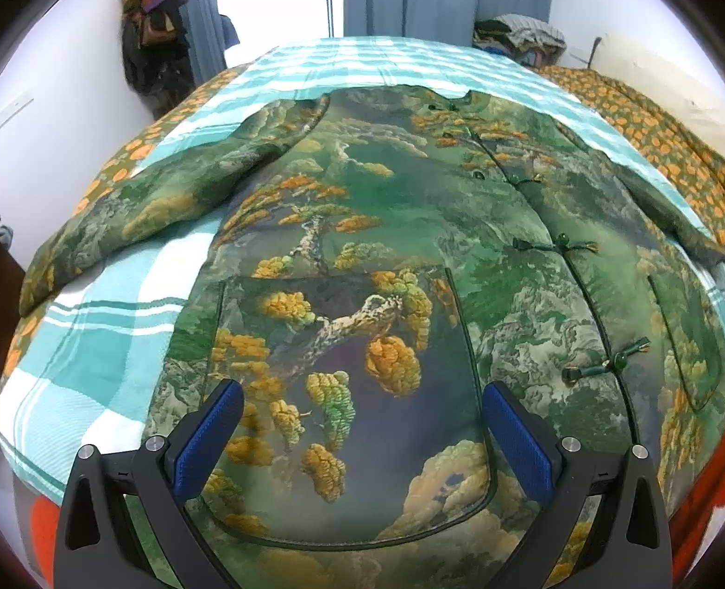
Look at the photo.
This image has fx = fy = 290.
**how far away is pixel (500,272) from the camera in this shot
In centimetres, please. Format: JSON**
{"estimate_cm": 16.6}

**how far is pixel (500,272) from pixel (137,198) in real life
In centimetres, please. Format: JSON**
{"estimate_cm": 35.9}

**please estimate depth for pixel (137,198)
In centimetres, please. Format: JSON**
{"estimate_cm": 23.5}

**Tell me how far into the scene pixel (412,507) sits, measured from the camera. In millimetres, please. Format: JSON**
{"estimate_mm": 95}

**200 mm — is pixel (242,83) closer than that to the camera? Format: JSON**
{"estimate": false}

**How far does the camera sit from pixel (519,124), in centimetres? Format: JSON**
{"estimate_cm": 33.4}

